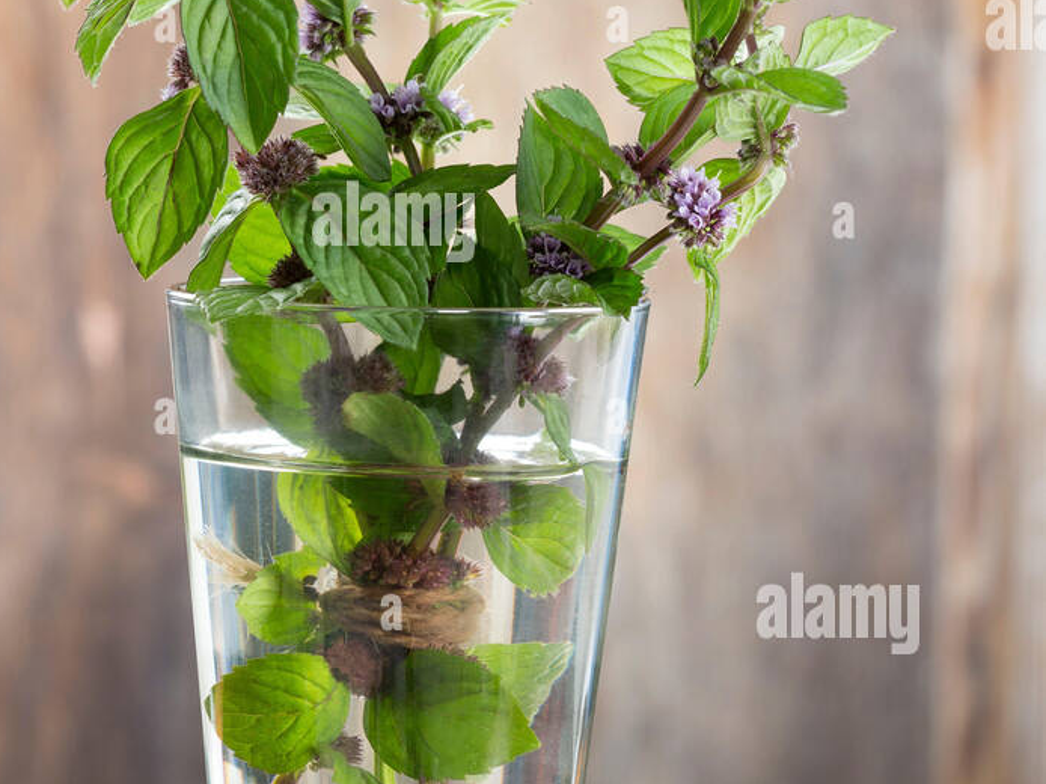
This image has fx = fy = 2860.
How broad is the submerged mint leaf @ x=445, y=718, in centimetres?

2.0 cm.

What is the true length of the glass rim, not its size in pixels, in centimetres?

7.8 cm.

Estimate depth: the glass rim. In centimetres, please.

44.3 cm.

